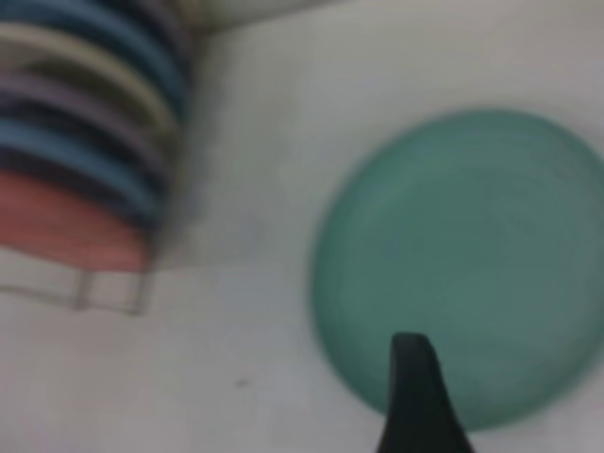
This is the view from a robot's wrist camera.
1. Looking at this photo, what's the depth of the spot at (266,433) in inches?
about 15.8 inches
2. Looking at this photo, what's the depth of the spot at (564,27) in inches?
about 14.7 inches
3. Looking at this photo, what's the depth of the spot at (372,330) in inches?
about 14.7 inches
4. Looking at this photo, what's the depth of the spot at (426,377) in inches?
about 4.1 inches
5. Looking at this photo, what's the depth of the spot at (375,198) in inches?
about 15.8 inches
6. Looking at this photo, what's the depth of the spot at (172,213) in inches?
about 20.6 inches
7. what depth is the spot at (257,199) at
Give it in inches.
about 18.6 inches
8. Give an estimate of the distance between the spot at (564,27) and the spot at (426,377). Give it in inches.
about 13.6 inches
